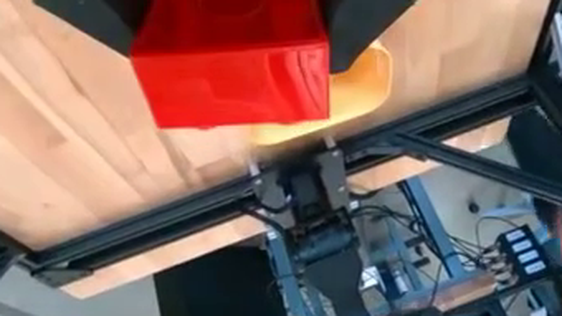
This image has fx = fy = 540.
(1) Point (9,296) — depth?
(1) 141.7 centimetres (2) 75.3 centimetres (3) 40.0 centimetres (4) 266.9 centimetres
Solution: 4
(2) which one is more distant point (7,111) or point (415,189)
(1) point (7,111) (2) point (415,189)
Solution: 2
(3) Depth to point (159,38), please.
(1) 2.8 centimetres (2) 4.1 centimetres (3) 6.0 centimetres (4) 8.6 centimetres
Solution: 4
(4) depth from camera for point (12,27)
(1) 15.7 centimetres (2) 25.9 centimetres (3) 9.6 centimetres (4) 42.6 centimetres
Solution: 4
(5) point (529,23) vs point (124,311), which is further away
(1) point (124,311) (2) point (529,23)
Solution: 1
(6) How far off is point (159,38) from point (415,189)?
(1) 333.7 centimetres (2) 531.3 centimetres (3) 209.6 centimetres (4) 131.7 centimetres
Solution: 3
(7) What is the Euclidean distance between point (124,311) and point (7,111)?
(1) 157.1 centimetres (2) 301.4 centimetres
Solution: 2
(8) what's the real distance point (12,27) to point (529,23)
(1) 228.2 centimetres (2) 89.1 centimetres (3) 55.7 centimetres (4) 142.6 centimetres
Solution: 3
